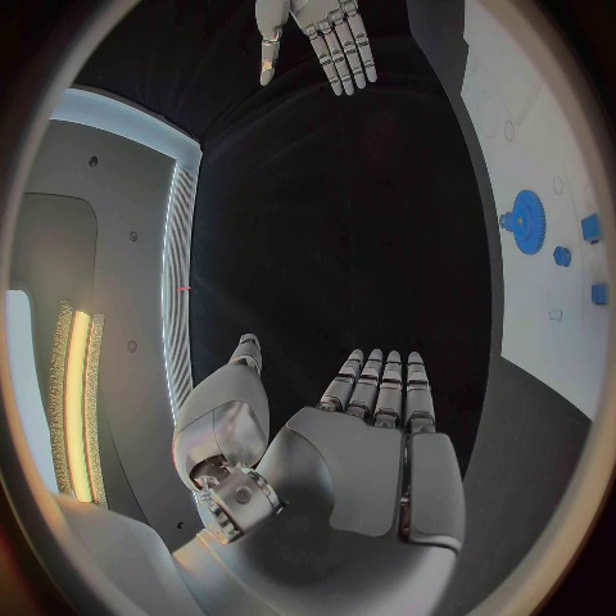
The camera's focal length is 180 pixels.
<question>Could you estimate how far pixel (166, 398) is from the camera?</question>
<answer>Around 91.8 cm.</answer>
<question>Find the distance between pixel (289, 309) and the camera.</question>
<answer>Around 70.4 cm.</answer>
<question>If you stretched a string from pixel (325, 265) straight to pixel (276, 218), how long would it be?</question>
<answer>Around 30.4 cm.</answer>
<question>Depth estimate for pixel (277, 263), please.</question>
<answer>Around 74.3 cm.</answer>
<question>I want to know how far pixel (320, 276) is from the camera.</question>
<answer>Around 64.9 cm.</answer>
